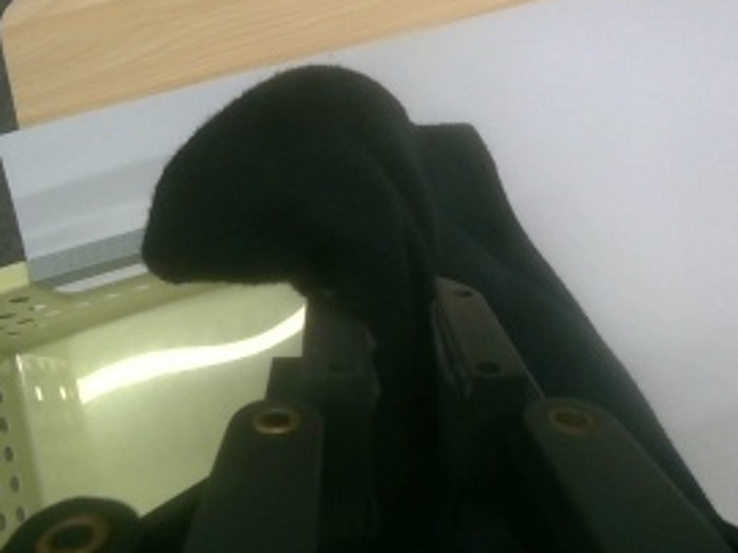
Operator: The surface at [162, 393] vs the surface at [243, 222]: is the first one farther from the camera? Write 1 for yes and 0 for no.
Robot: 1
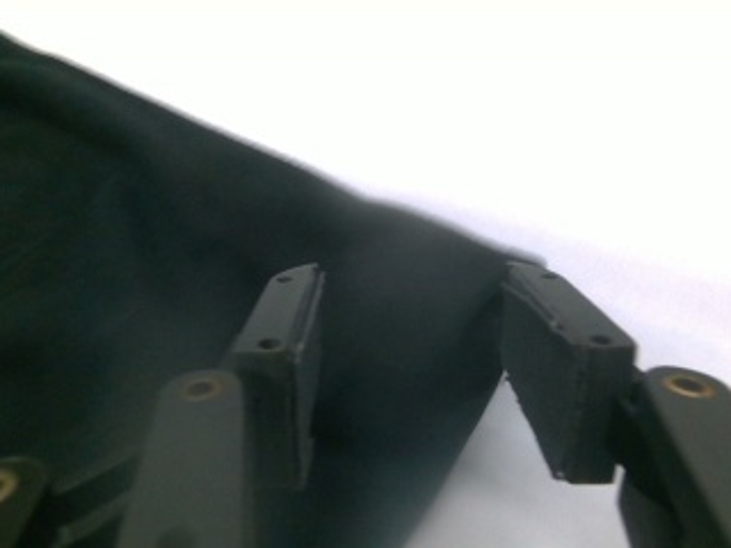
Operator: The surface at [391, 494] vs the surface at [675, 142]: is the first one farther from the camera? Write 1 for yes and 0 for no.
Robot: 0
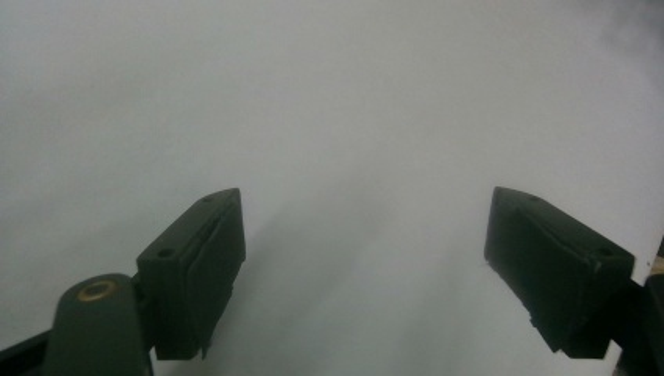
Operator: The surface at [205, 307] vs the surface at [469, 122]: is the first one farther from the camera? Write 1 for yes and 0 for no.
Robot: 0
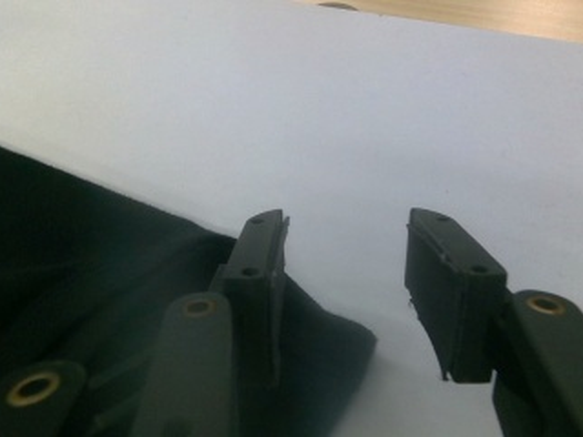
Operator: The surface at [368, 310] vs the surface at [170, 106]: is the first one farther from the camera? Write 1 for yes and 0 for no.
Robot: 0
